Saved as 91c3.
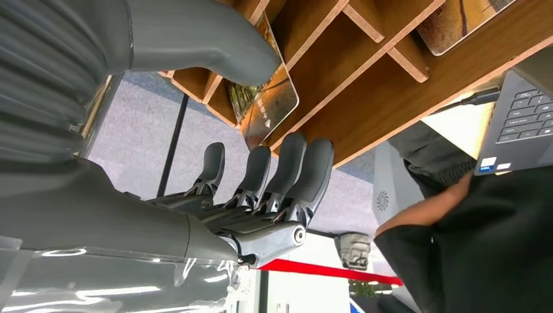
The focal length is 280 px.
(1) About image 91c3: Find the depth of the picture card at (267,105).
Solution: Roughly 14.7 centimeters.
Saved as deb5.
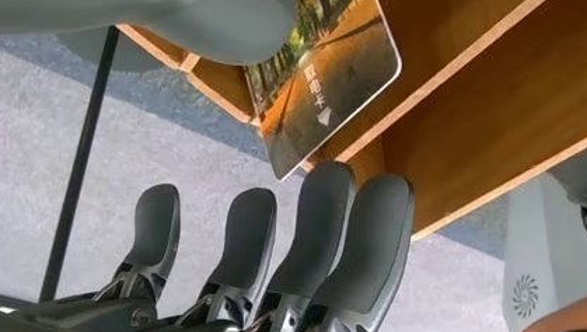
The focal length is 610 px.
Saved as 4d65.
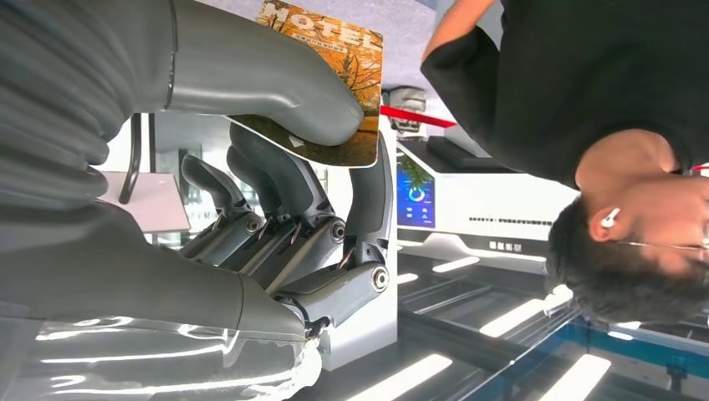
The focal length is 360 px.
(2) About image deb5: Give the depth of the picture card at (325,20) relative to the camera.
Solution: It's roughly 14.6 centimeters from the lens.
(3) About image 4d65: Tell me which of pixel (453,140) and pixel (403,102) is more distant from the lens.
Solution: Farther: pixel (403,102)
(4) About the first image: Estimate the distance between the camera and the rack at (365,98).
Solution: The camera is 15.4 centimeters from the rack at (365,98).
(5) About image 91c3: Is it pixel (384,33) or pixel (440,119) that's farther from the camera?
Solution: Probably pixel (440,119).
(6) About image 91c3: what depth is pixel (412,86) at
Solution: Around 12.9 centimeters.
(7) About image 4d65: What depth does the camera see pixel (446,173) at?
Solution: That's 103.1 centimeters.
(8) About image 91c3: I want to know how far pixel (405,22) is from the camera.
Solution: 10.6 centimeters from the camera.
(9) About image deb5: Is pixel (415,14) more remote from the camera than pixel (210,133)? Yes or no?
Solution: no
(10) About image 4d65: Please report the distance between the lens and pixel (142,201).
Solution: The depth is 95.2 centimeters.
